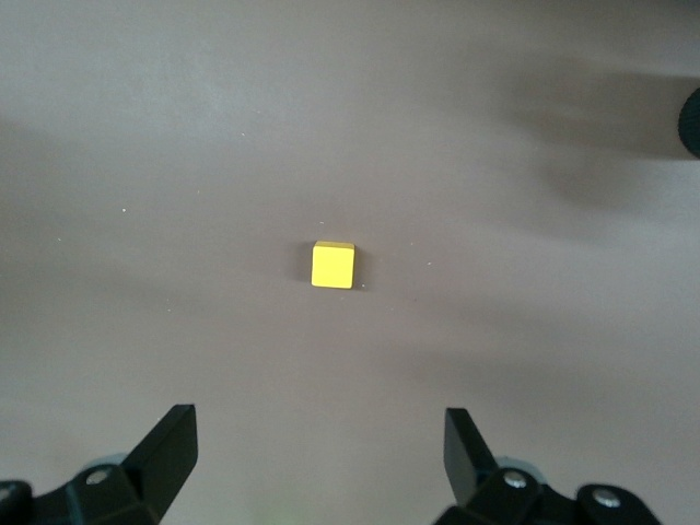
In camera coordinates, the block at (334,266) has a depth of 51.9cm.
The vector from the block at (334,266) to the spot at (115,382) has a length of 37.8cm.
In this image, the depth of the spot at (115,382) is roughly 61.4cm.
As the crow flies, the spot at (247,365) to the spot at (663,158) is 61.1cm.
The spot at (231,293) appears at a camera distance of 58.1cm.
